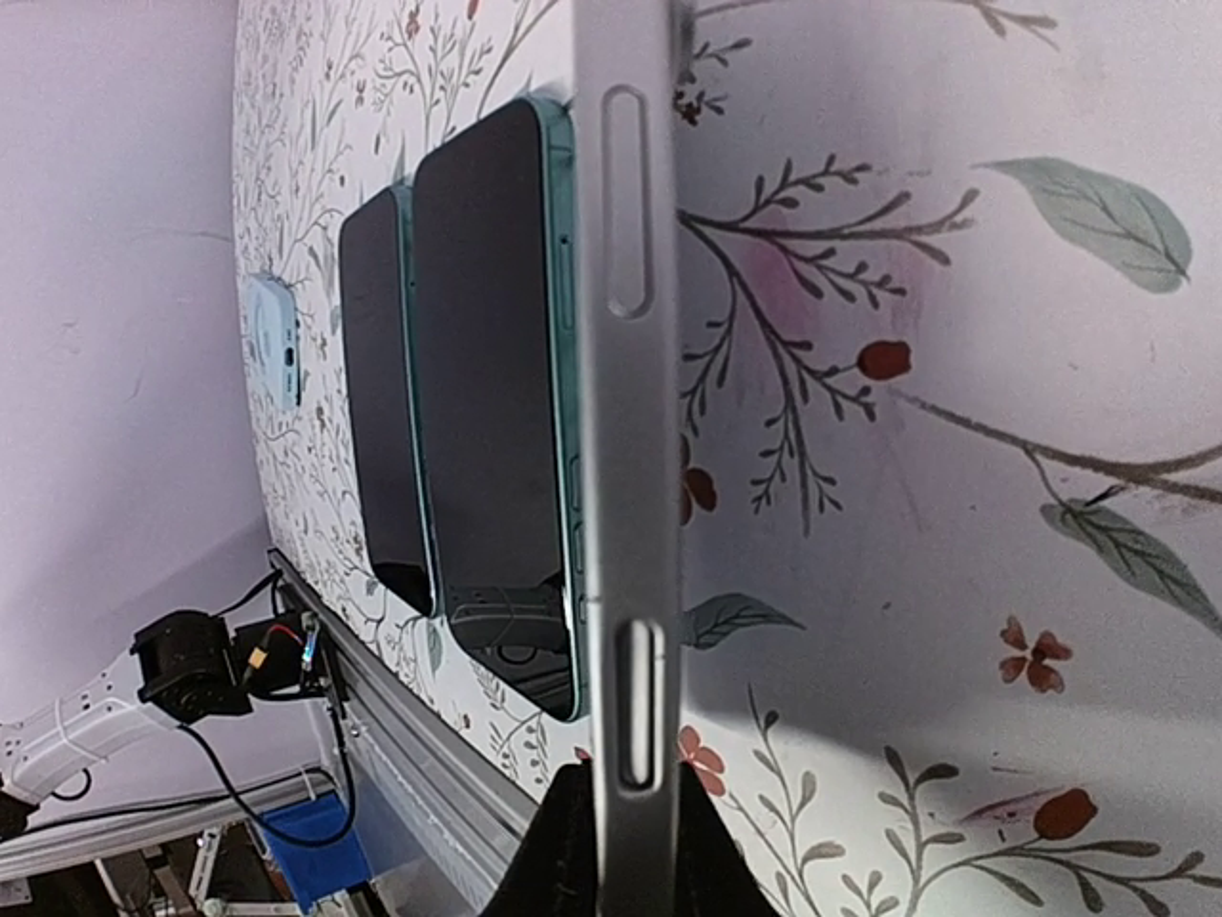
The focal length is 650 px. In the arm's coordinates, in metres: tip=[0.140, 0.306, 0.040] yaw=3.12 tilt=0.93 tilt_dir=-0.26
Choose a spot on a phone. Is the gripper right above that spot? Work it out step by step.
Phone: pixel (493, 333)
Spot straight below the gripper: (758, 711)
Gap right in the image ~ -0.072 m
Gap up in the image ~ 0.065 m
Image right, in the arm's axes = (cos(yaw), sin(yaw)) = (cos(3.12), sin(3.12)) = (-1.000, 0.022)
Image up, in the arm's axes = (-sin(yaw), cos(yaw)) = (-0.022, -1.000)
Move = gap right * image right + gap up * image up = -0.072 * (-1.000, 0.022) + 0.065 * (-0.022, -1.000) = (0.071, -0.067) m
Goal = tip + move = (0.140, 0.306) + (0.071, -0.067) = (0.211, 0.239) m
Distance to move = sqrt(0.071**2 + (-0.067)**2) = 0.098 m
Lined up (within 0.02 m)? 0.098 >= 0.02, so no
